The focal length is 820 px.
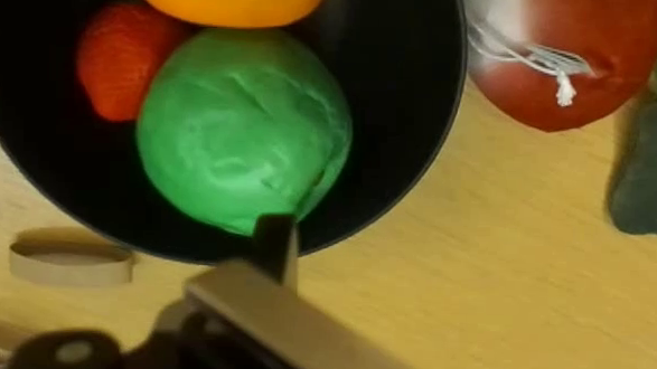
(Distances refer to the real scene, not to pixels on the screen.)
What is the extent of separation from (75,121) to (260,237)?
0.697ft

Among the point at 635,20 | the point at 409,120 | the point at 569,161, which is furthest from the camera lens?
the point at 569,161

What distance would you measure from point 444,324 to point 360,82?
157mm

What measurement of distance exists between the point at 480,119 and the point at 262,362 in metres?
0.280

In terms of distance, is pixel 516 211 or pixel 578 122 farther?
pixel 516 211

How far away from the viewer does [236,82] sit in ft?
0.934

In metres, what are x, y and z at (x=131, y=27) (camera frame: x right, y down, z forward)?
(-0.074, -0.059, 0.309)

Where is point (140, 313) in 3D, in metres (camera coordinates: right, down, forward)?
(-0.096, 0.066, 0.430)

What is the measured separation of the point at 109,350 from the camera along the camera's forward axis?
4.30 inches

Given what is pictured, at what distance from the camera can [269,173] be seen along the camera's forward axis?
0.285 metres

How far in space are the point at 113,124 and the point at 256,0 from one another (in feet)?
0.353

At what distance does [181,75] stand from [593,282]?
0.800 ft

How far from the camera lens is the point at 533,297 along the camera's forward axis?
1.392 ft

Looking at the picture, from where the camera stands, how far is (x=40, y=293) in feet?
1.389

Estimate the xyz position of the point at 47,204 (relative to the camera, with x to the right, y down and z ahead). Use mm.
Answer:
(-132, 9, 394)

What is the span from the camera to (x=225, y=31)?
0.967 feet

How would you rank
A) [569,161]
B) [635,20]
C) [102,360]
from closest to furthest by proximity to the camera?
[102,360] → [635,20] → [569,161]

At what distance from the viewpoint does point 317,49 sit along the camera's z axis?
342mm

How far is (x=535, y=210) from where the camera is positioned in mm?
395

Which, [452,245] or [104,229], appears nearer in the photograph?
[104,229]

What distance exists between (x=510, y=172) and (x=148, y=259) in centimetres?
18.2

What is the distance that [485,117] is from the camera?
36.7cm

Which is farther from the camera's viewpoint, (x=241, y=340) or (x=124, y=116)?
(x=124, y=116)
